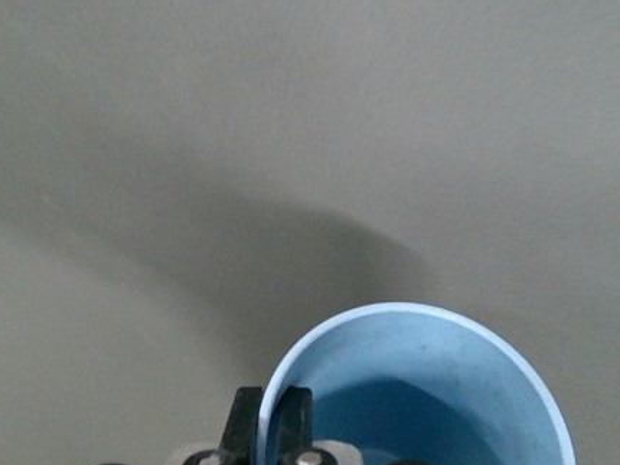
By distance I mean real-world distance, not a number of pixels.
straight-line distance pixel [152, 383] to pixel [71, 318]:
0.050 meters
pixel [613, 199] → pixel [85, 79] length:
0.197 meters
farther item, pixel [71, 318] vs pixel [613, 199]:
pixel [71, 318]
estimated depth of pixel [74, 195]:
0.238 meters
